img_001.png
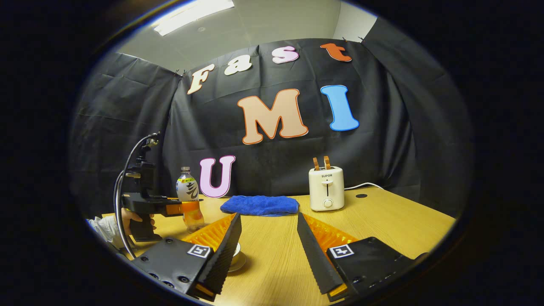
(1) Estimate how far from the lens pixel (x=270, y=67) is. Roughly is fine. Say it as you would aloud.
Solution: eight hundred thirty-two millimetres
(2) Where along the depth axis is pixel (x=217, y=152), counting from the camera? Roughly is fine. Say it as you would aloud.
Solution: eight hundred forty-six millimetres
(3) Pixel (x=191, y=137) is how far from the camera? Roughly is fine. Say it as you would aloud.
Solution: eight hundred ninety-six millimetres
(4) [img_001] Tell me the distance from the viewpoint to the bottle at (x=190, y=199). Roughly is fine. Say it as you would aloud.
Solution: three hundred eleven millimetres
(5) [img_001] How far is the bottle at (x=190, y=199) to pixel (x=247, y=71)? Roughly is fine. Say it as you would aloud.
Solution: one thousand fifty-seven millimetres
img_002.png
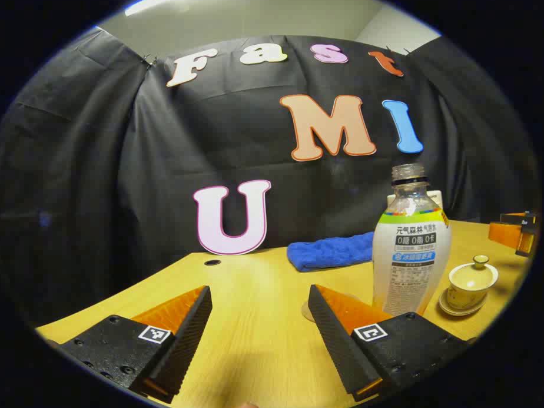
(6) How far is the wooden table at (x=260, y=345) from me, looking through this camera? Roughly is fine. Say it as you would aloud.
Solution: one hundred eighty millimetres
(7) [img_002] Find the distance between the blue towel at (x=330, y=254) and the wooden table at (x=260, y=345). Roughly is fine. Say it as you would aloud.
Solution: three hundred seventy-three millimetres
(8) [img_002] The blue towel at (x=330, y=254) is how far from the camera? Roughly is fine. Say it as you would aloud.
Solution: five hundred four millimetres
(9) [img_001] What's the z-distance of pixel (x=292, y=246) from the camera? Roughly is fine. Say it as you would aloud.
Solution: two hundred fifty millimetres
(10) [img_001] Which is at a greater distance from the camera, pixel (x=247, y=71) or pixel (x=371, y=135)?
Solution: pixel (x=247, y=71)
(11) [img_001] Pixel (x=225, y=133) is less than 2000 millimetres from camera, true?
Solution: yes
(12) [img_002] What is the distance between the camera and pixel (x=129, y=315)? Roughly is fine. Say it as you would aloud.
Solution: two hundred ten millimetres
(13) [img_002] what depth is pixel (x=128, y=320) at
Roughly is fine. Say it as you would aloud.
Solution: fifty-nine millimetres
